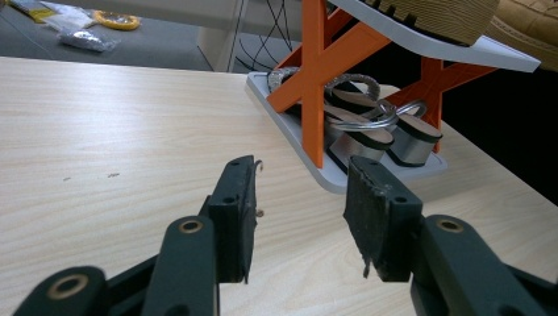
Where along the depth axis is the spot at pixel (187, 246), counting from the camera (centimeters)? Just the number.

6.2

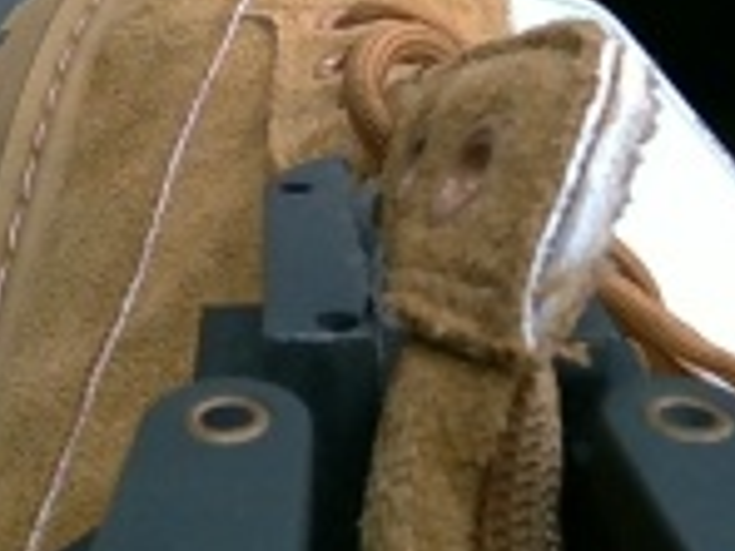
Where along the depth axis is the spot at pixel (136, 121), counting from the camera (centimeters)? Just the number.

14.5

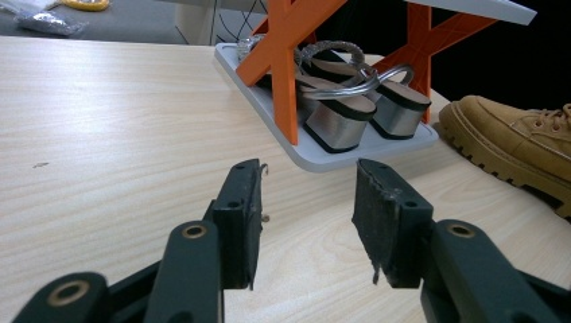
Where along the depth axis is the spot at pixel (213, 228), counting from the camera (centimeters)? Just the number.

7.0

